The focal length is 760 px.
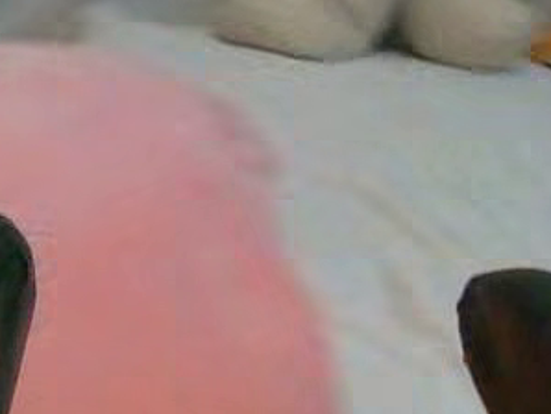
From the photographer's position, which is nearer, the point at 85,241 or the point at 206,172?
the point at 85,241

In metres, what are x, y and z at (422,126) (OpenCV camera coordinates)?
(0.163, -0.090, 0.880)

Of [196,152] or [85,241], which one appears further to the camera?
[196,152]

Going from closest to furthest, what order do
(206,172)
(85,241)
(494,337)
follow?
(494,337) < (85,241) < (206,172)

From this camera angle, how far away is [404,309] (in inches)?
19.90

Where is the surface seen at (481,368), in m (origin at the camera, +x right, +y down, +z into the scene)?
(0.028, 0.022, 0.105)

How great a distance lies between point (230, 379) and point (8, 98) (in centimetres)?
18.9

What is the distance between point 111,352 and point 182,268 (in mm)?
51

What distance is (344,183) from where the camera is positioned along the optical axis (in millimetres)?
696

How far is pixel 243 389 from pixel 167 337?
2.9 centimetres

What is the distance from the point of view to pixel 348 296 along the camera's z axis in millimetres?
509

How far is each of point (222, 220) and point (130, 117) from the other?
0.288ft

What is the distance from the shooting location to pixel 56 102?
0.356m

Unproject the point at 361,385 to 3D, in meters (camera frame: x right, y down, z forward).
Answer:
(0.047, 0.099, 0.421)

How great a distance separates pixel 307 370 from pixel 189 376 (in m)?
0.045

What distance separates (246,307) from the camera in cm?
27.0

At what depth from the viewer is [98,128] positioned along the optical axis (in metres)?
0.338

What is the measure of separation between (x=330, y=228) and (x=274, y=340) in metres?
0.346

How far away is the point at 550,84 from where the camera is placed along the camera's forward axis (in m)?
1.149

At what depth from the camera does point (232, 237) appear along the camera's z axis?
0.300 meters

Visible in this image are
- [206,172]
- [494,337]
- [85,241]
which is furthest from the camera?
[206,172]

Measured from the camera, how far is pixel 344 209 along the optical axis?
64.3 centimetres
